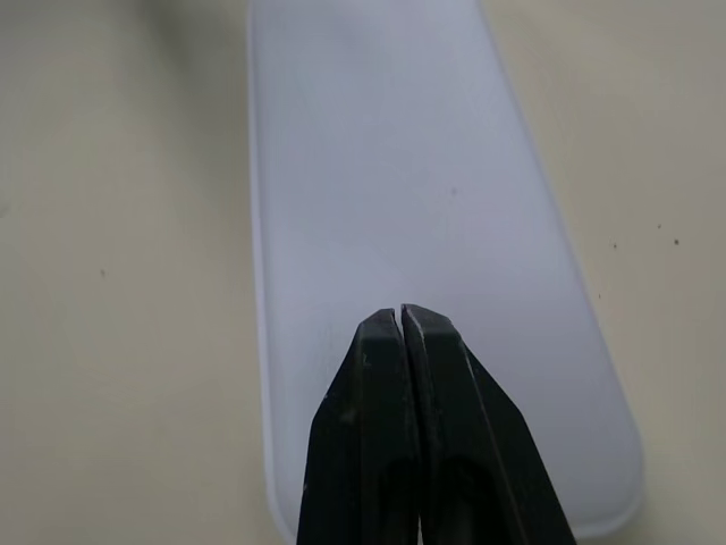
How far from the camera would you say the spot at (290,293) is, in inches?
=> 5
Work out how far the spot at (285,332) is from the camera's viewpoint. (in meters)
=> 0.13
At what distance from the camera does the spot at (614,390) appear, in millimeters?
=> 128
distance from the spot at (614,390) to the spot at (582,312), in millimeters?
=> 24
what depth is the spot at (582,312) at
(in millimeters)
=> 138
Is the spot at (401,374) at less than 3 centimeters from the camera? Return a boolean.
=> False
